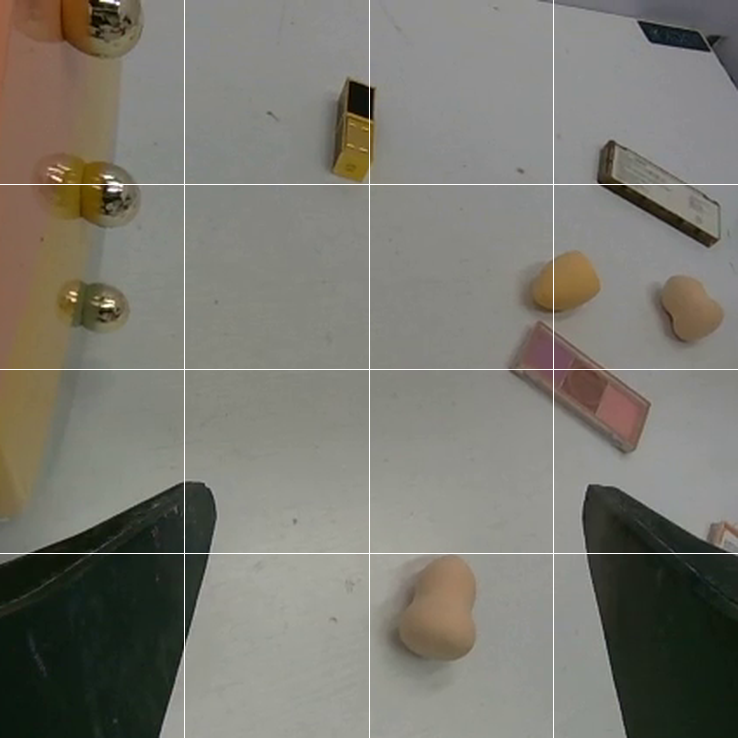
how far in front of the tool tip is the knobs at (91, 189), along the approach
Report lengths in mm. 128 mm.
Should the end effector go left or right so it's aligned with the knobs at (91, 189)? Left.
